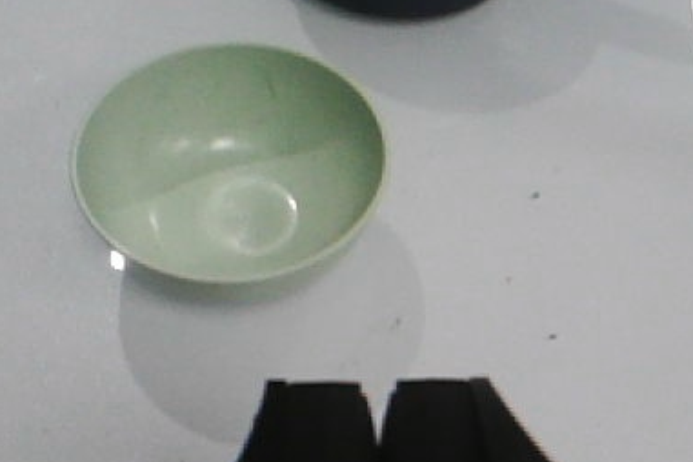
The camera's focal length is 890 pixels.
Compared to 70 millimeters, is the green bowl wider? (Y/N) Y.
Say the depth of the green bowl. Relative to the camera, the green bowl sits at a depth of 457 millimeters.
